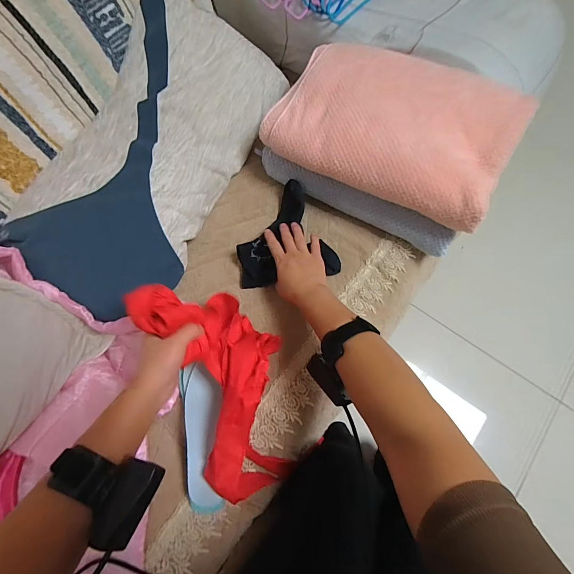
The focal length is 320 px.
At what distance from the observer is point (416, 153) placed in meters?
0.434

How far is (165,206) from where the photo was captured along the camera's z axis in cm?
51.7

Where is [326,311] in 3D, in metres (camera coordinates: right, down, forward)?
(0.050, 0.031, 0.402)

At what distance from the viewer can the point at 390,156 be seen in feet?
1.459

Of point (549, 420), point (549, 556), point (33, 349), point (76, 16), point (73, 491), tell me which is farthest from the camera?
point (549, 420)

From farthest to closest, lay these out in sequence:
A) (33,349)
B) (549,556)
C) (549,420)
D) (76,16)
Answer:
(549,420) > (76,16) > (33,349) > (549,556)

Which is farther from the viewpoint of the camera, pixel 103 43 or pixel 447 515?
pixel 103 43

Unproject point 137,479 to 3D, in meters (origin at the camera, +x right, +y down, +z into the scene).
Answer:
(-0.135, 0.174, 0.289)

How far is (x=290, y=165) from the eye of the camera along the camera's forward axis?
0.550 m

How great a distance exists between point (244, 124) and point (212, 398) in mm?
485

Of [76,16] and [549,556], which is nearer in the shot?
[549,556]

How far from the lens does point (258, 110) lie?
1.992 feet

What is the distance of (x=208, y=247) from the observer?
1.856ft

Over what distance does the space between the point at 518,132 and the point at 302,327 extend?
15.85 inches

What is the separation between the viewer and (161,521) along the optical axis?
42.1cm

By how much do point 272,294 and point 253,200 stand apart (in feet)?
0.639

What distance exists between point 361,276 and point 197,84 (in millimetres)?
443

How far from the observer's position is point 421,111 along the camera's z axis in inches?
17.74

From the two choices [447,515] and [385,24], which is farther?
[385,24]

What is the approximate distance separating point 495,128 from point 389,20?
267 millimetres

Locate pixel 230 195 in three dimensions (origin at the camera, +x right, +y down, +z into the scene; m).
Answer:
(-0.108, -0.173, 0.605)

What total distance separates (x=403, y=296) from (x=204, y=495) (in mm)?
423

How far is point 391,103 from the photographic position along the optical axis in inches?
18.12
